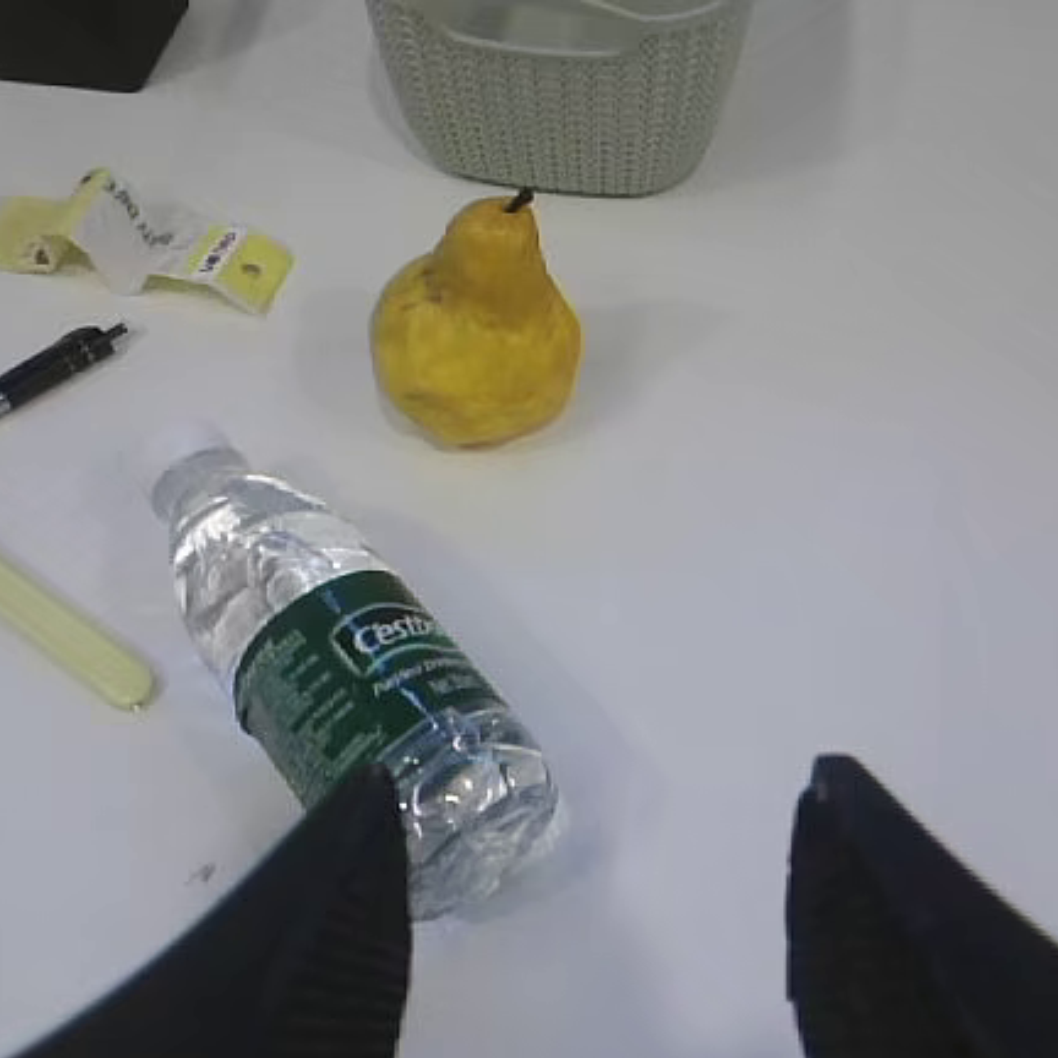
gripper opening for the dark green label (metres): 0.058
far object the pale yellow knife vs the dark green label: pale yellow knife
